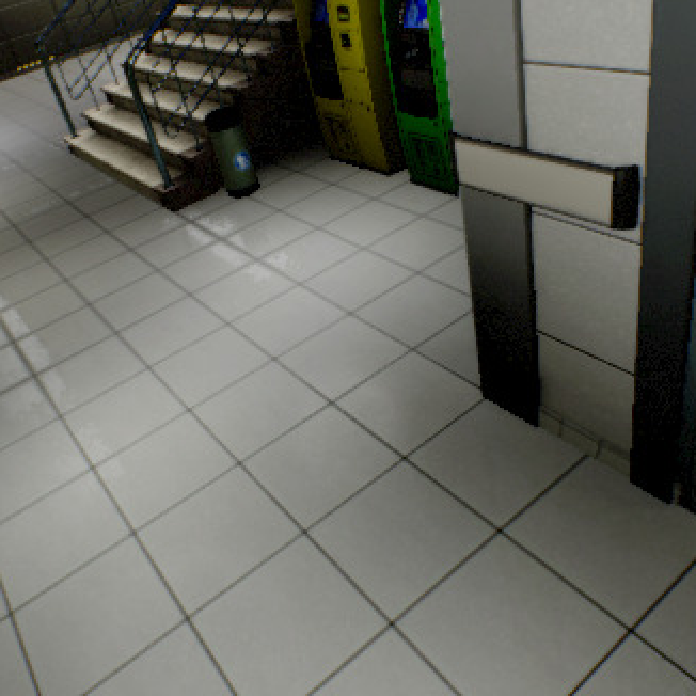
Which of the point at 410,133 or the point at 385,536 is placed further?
the point at 410,133

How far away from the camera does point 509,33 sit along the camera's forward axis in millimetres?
1906

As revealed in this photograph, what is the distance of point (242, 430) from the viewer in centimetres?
311

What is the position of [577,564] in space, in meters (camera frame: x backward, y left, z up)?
(-2.30, -0.74, -0.69)

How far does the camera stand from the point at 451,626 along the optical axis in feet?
7.24

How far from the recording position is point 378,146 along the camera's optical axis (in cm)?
495

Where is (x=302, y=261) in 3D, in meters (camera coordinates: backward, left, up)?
(-4.26, 0.30, 0.56)

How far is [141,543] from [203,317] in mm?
1575

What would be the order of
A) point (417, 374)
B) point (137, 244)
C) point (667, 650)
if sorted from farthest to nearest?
point (137, 244) → point (417, 374) → point (667, 650)

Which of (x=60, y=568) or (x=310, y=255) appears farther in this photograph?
(x=310, y=255)

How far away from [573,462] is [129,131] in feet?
16.9

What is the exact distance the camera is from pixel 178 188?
5.24m

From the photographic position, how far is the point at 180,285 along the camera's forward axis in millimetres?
4317

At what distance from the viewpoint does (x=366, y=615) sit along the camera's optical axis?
2.28m

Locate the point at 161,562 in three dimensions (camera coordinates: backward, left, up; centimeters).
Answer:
(-260, 71, -80)

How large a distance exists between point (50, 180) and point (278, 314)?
4.04 m

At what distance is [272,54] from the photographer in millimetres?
5269

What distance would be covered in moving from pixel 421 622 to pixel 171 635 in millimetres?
842

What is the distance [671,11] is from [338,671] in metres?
2.01

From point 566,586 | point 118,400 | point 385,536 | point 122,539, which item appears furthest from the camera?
point 118,400

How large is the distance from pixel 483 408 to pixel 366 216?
2.07m

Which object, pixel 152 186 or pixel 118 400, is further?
pixel 152 186

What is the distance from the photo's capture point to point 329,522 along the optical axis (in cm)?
261
